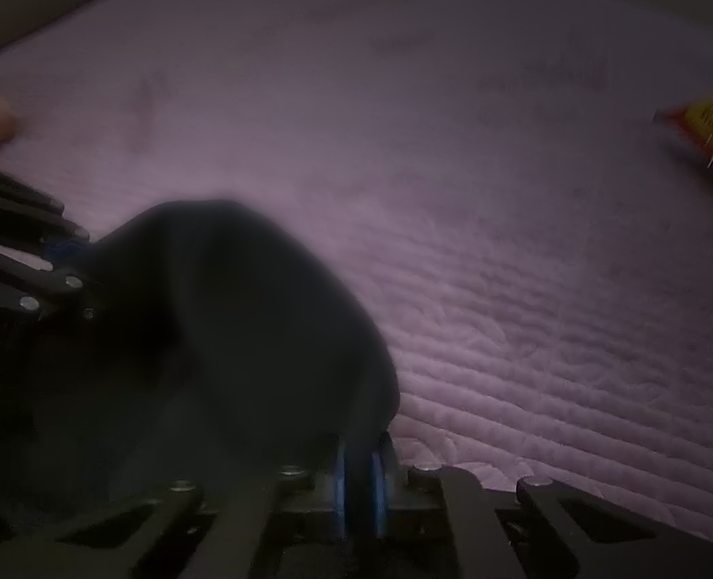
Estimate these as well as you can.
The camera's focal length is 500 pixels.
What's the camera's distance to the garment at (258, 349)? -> around 16.4 centimeters
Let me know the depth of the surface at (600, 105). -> around 41.8 centimeters
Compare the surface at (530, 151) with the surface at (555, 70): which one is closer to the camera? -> the surface at (530, 151)
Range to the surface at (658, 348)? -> around 23.6 centimeters
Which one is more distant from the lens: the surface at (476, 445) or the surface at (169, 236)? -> the surface at (476, 445)
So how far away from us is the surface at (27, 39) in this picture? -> around 84.9 centimeters
